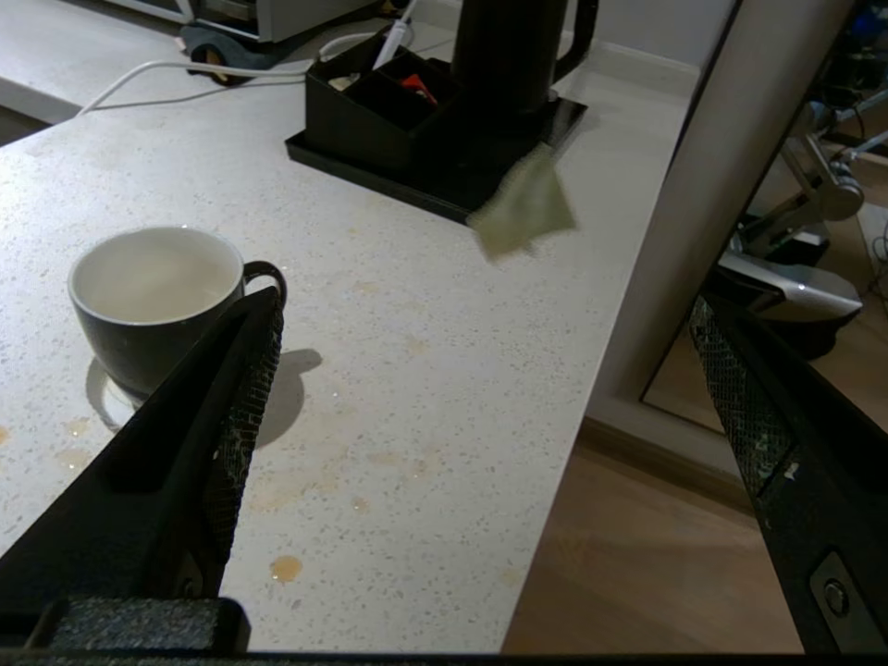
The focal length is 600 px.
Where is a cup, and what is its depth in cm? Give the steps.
Pixel: (160, 278)
Endpoints: (91, 343), (230, 244)
Size in the image = √((230 - 91)² + (343 - 244)²) = 171 px
Real size ≈ 9.6 cm
Distance from the camera = focal length × real size / size in the image = 600 × 9.6 / 171 = 33.7 cm
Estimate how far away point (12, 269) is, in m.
0.46
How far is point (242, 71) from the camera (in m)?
0.73
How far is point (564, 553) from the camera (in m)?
1.29
